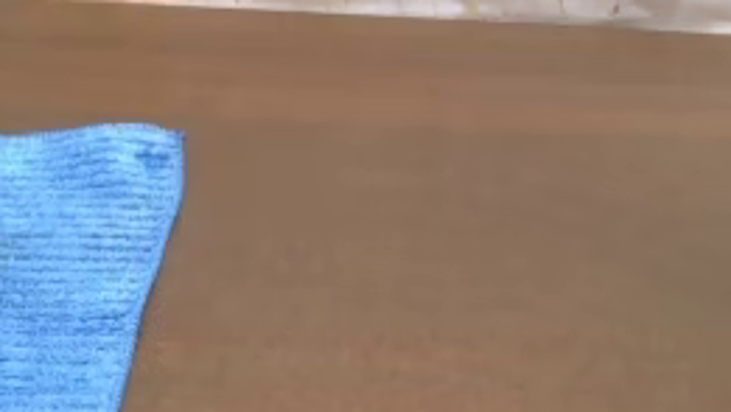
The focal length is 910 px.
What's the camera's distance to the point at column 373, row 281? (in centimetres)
Depth: 38.8 centimetres.
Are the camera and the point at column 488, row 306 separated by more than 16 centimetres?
Yes.
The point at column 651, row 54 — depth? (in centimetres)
Somewhere near 60.0 centimetres.
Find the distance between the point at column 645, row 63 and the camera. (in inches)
Maybe 23.1 inches.
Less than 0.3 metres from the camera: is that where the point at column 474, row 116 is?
No.
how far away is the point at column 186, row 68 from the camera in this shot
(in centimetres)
The point at column 186, row 68 sits about 52.7 centimetres away.
